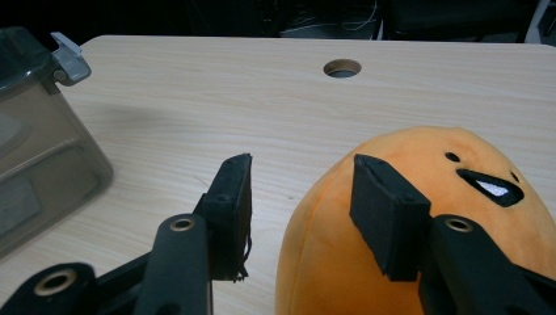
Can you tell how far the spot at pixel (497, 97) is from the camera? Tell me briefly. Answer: That's 29.9 cm.
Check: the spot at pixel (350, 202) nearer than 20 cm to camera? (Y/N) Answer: Y
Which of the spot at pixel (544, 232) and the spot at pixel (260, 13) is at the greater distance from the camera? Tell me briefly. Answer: The farther one is the spot at pixel (260, 13).
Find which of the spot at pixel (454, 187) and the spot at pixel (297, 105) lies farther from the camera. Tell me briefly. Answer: Farther: the spot at pixel (297, 105)
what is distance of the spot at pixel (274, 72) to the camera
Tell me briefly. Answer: It's about 39.8 cm away.
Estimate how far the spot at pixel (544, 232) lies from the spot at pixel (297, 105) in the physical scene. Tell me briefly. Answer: roughly 27.3 cm
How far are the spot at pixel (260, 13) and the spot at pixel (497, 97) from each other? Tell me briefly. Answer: Best guess: 160.0 cm.
